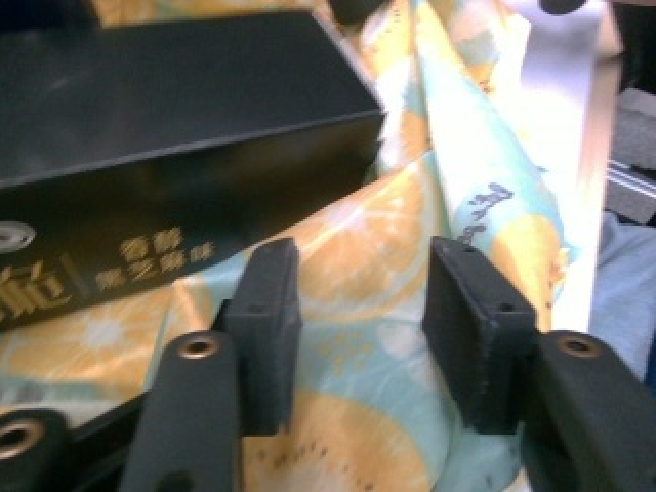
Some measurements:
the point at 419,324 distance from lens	11.2cm
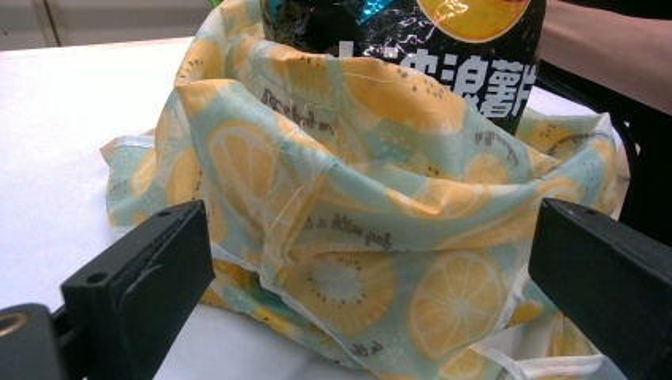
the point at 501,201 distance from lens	9.4cm
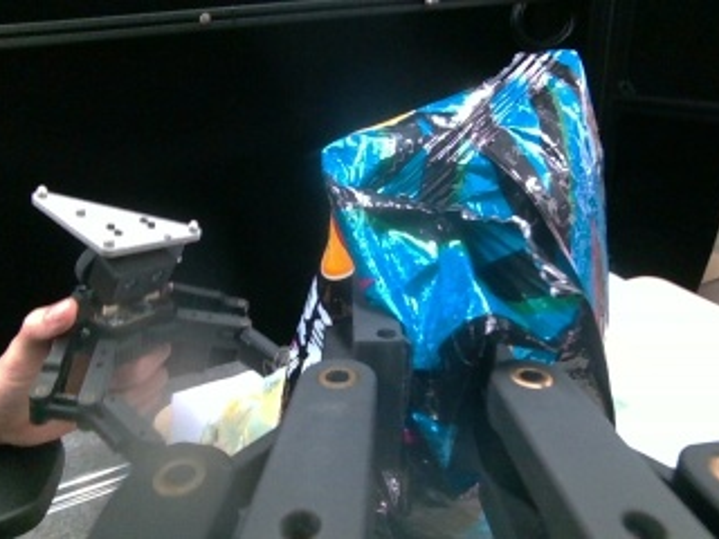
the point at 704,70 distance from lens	110.0cm
